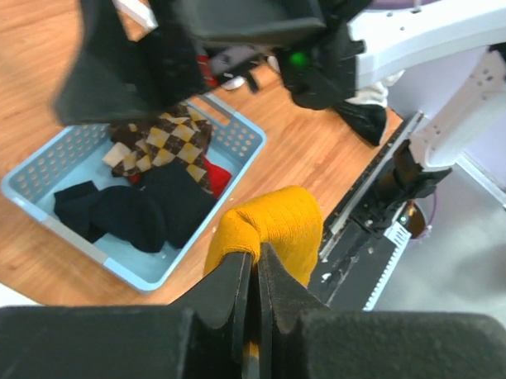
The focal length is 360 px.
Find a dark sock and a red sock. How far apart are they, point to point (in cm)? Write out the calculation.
Dark sock: at (173, 187), depth ≈ 47.0 cm
Red sock: at (219, 175), depth ≈ 51.1 cm
Gap in the image plane ≈ 6.0 cm
Depth gap = 51.1 - 47.0 = 4.1 cm
Total distance = √(gap in the image plane² + depth gap²) = √(6.0² + 4.1²) = 7.3 cm
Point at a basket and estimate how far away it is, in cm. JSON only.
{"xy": [65, 164], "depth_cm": 47.0}
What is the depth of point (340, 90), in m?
0.318
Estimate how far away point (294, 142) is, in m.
0.678
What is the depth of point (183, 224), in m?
0.473
